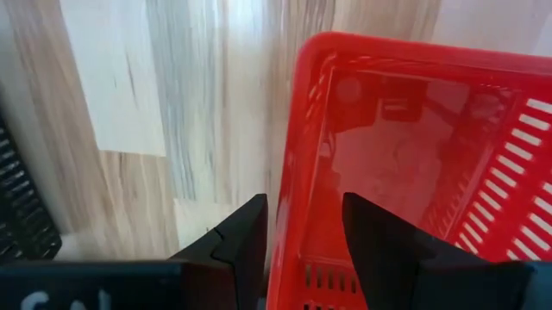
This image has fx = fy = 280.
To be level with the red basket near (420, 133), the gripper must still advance 0.044 m.
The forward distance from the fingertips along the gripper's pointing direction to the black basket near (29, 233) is 0.055 m.
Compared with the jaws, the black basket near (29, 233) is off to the left.
